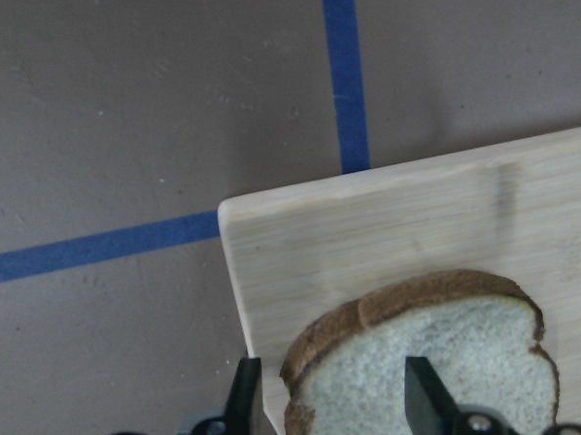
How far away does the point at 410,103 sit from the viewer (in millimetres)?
147

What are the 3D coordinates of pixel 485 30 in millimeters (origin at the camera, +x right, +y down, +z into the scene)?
(62, -59, 142)

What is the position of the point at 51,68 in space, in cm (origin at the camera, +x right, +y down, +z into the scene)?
(-6.7, -4.2, 12.8)

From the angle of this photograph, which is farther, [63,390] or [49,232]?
[63,390]

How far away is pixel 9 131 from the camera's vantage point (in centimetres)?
13.2

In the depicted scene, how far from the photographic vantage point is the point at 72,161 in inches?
5.42

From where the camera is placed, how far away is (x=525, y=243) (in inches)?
6.18

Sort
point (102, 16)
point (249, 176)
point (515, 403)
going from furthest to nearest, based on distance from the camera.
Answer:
point (515, 403)
point (249, 176)
point (102, 16)

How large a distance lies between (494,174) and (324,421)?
101mm

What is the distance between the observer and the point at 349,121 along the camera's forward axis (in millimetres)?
146

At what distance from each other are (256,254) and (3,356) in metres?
0.097

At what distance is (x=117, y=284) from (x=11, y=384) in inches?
2.21

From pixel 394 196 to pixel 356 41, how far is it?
49 mm

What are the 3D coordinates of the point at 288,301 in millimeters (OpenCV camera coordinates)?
(-1, 28, 150)

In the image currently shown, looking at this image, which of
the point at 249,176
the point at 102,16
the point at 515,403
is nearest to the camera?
the point at 102,16

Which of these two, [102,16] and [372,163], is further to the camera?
[372,163]

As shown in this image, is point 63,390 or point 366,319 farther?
point 63,390

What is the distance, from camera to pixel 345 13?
0.134m

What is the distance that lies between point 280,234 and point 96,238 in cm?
6.0

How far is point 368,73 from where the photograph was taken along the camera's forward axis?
141 mm

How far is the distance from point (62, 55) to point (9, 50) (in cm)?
1.4

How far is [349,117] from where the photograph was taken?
0.146 metres

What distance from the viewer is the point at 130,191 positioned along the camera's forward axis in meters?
0.144
